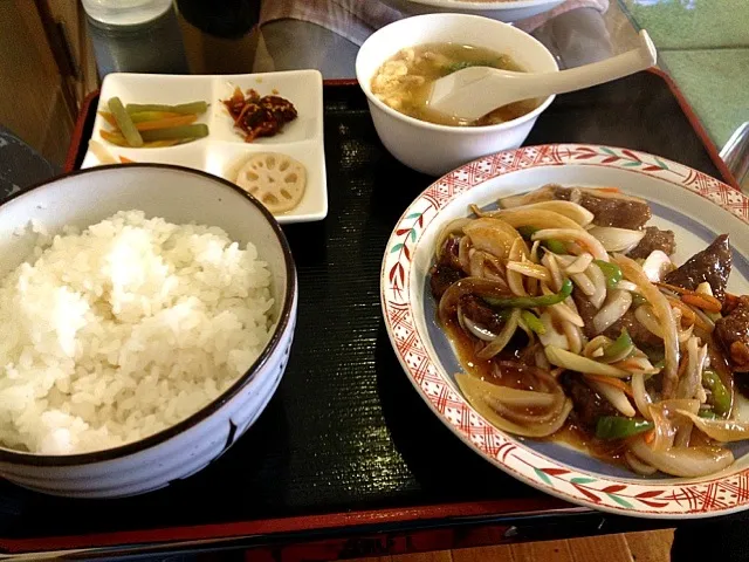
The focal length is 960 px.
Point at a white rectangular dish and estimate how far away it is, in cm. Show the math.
Location: (224, 131)
Opposite edges: (100, 101), (322, 148)
Apparent span = √((322 - 100)² + (148 - 101)²) = 227 px
Real span ≈ 14.0 cm
Distance = focal length · real span / apparent span = 960 · 14.0 / 227 = 59.2 cm
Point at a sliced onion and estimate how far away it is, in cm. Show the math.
Location: (661, 320)
Opposite edges: (624, 255), (673, 395)
Apparent span = √((673 - 624)² + (395 - 255)²) = 148 px
Real span ≈ 7.1 cm
Distance = focal length · real span / apparent span = 960 · 7.1 / 148 = 46.1 cm
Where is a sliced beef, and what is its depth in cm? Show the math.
Location: (609, 206)
Opposite edges: (552, 190), (650, 219)
Apparent span = √((650 - 552)² + (219 - 190)²) = 102 px
Real span ≈ 5.4 cm
Distance = focal length · real span / apparent span = 960 · 5.4 / 102 = 50.8 cm
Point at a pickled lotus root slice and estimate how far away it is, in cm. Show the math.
Location: (274, 180)
Opposite edges: (241, 168), (303, 192)
Apparent span = √((303 - 241)² + (192 - 168)²) = 66 px
Real span ≈ 3.9 cm
Distance = focal length · real span / apparent span = 960 · 3.9 / 66 = 56.7 cm
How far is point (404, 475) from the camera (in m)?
0.44
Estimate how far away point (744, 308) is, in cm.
47.6
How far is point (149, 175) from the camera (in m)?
0.46
